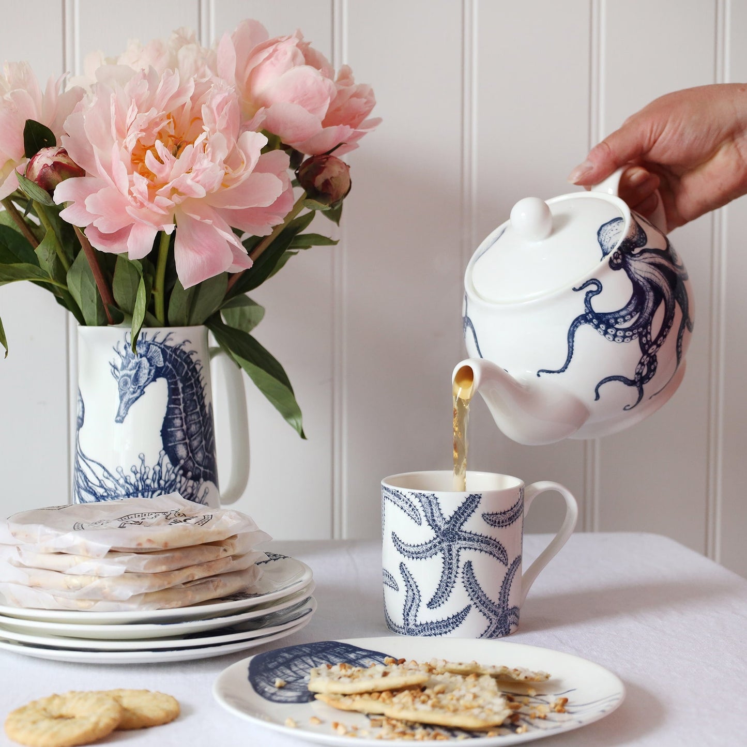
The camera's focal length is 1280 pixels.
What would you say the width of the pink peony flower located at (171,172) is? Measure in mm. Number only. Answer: 140
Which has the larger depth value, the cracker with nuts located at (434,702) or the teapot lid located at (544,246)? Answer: teapot lid
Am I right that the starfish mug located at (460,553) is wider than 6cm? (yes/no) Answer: Yes.
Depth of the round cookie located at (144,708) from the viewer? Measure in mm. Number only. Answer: 631
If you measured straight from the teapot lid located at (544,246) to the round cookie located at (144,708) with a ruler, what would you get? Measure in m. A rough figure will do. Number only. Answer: 0.36
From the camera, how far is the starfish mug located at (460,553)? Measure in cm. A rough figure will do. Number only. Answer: 75
